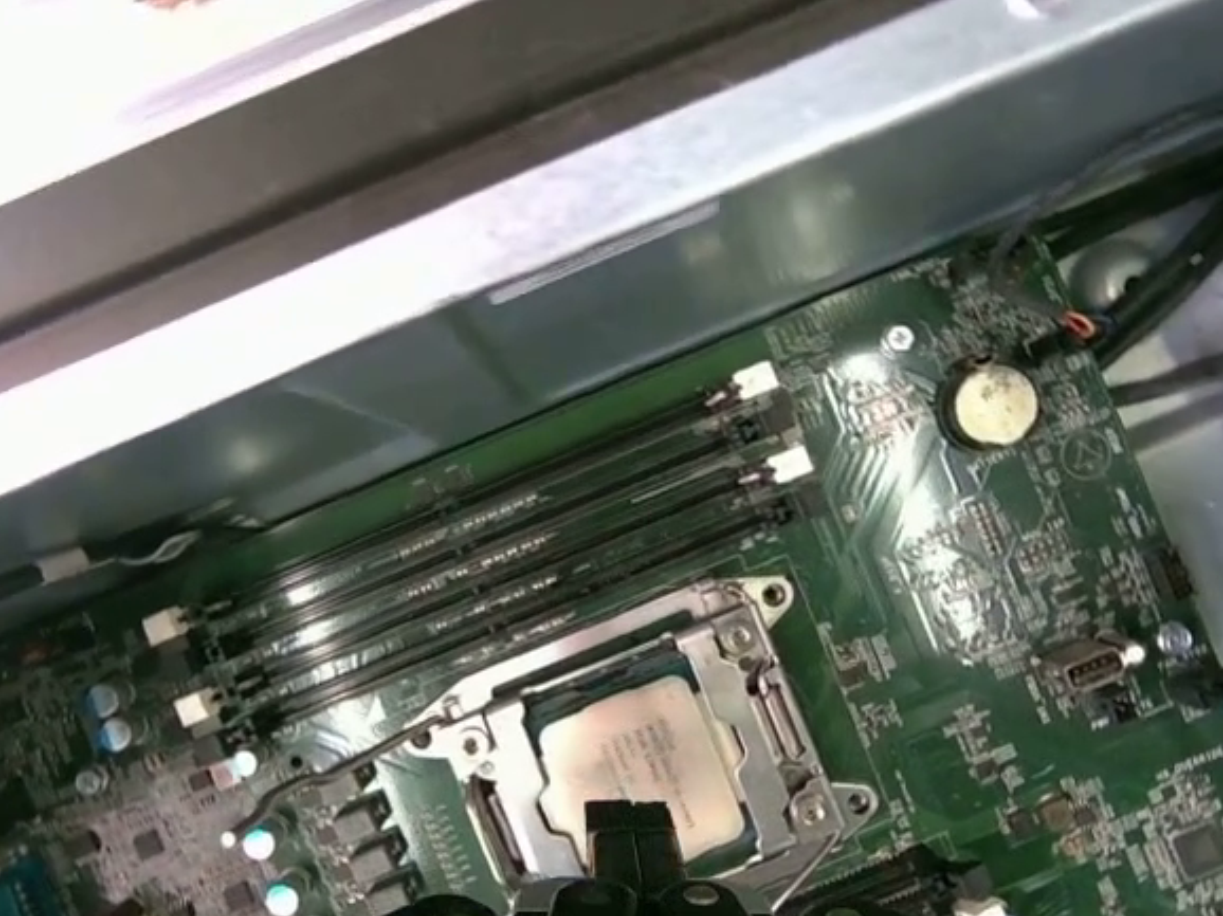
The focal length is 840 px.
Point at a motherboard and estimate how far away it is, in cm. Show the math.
Pixel: (834, 584)
Edge pixels: (24, 631), (1202, 631)
Span in pixels = 1202 - 24 = 1178 px
True span ~ 29.5 cm
Depth = focal length * true span / span in pixels = 840 * 29.5 / 1178 = 21.0 cm
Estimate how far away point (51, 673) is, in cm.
21.0
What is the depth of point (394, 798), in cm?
20.9
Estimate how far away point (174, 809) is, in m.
0.21
